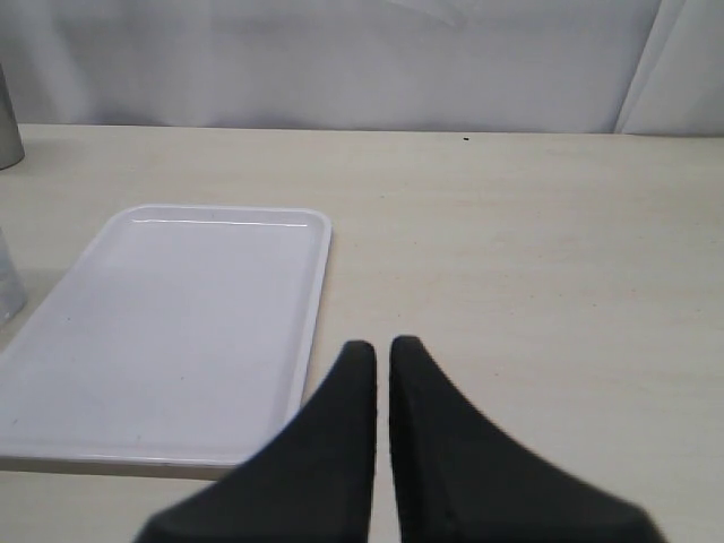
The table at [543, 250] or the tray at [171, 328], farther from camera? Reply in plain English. Of the table at [543, 250] and the tray at [171, 328], the camera is farther from the table.
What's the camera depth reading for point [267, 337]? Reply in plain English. From the look of it, point [267, 337] is 374 mm from the camera.
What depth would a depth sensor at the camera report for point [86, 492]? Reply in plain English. Relative to the camera, point [86, 492] sits at a depth of 288 mm.
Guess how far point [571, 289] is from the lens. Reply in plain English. The depth of point [571, 289] is 417 mm.
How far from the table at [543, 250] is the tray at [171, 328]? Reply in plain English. The tray at [171, 328] and the table at [543, 250] are 294 mm apart.
